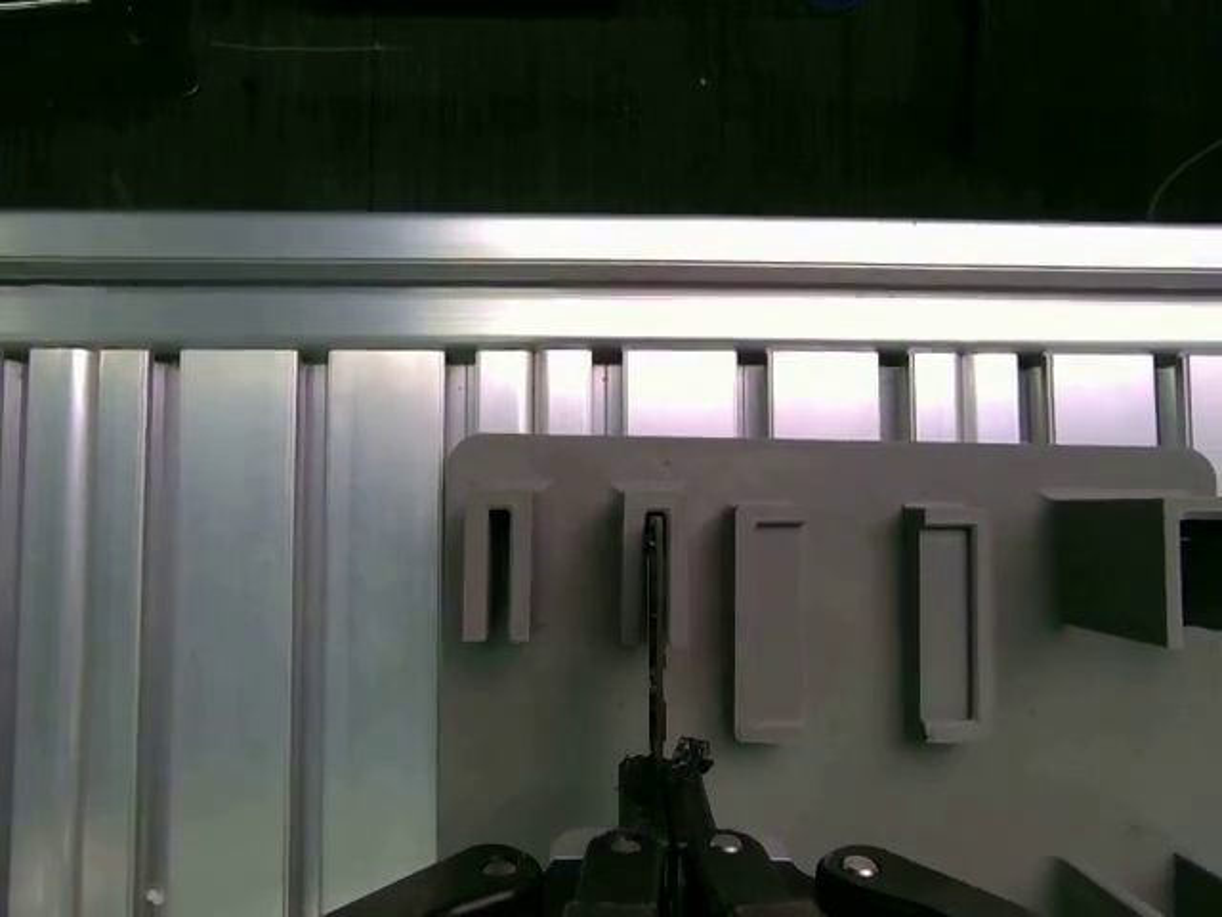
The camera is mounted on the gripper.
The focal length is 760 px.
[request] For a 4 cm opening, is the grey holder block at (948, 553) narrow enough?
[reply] Yes
